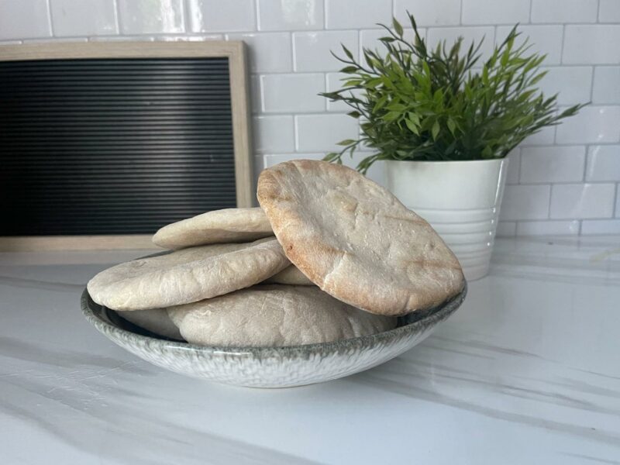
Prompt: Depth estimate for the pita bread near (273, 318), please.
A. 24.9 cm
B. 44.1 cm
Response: B

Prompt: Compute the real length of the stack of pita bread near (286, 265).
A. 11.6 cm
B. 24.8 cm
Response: B

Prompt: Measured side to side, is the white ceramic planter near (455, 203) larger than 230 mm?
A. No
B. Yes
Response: A

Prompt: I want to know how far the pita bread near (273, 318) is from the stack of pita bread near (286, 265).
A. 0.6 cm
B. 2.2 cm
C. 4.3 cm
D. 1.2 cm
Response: C

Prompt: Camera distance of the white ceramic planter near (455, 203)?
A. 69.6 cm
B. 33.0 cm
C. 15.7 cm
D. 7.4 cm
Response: A

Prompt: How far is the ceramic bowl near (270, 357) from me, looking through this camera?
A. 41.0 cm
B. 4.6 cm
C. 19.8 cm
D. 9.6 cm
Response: A

